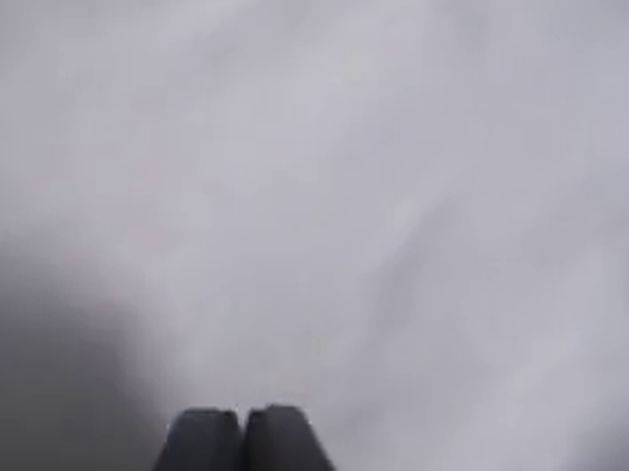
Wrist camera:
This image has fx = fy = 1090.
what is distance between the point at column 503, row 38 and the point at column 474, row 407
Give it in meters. 0.06 meters
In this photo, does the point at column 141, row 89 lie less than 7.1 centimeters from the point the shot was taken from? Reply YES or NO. NO
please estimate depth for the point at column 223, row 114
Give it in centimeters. 16 centimeters
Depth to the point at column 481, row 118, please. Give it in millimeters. 172 millimeters
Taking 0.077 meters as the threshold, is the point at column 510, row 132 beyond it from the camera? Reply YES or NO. YES
